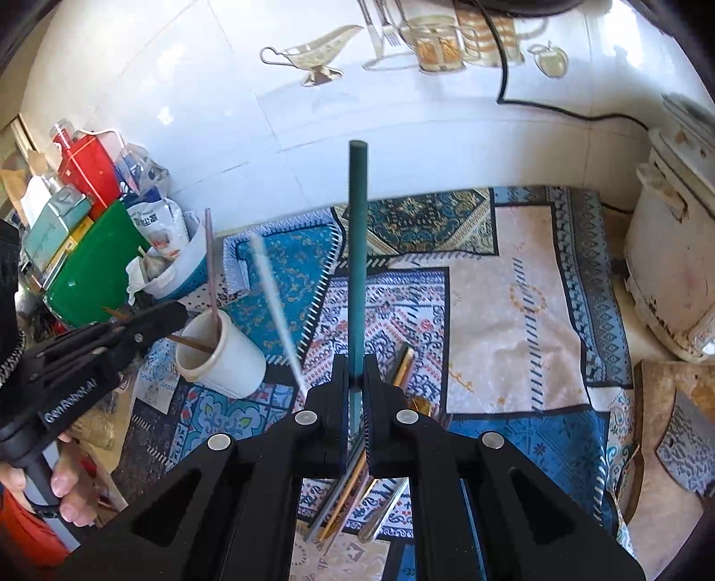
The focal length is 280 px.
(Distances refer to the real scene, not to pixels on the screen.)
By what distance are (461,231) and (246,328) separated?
0.362 metres

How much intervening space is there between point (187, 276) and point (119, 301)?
20.9 cm

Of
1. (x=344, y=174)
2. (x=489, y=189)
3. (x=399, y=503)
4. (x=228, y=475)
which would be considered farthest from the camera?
(x=344, y=174)

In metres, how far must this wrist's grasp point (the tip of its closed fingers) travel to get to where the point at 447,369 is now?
0.186

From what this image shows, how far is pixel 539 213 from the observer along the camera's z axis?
0.318 meters

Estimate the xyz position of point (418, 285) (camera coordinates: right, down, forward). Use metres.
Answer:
(0.091, -0.013, 0.360)

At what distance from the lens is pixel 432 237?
0.403 meters

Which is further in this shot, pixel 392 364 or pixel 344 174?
pixel 344 174

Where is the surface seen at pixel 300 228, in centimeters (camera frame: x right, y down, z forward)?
(-8.5, -11.7, 46.3)

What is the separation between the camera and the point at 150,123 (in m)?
0.329

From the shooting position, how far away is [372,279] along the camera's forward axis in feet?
1.270

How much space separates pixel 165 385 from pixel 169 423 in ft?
0.251

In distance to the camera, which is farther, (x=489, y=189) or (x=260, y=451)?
(x=489, y=189)

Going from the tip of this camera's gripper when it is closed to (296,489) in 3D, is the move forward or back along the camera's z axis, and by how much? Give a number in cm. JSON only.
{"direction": "back", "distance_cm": 7.2}

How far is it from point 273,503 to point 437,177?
39.6 centimetres

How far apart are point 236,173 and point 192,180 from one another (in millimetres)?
112

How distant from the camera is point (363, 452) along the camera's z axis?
0.827ft

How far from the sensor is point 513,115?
240 millimetres

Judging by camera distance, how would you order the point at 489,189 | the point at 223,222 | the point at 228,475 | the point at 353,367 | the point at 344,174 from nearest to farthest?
the point at 228,475 < the point at 353,367 < the point at 489,189 < the point at 344,174 < the point at 223,222

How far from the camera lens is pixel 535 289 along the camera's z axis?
0.299 meters

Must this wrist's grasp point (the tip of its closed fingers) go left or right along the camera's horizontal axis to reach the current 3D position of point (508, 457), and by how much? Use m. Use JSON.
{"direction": "right", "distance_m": 0.041}

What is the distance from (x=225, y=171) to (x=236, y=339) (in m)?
0.302

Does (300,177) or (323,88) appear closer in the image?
(323,88)

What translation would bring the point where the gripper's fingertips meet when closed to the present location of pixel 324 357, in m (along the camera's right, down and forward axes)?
(-0.032, 0.041, 0.206)

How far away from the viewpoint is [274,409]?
311 millimetres

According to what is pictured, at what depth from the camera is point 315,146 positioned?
35.3 cm

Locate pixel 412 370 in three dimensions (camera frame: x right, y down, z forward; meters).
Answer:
(0.069, 0.082, 0.289)
